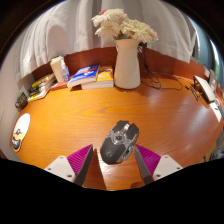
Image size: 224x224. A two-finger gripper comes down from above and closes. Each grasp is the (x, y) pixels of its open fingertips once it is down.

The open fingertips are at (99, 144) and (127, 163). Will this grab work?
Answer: Yes

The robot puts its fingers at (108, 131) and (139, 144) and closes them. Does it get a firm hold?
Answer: Yes

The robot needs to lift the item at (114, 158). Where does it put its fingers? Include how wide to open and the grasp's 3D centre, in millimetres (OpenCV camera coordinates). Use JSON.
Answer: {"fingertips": [[105, 135], [136, 149]], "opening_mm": 87, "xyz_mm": [21, 75, 203]}

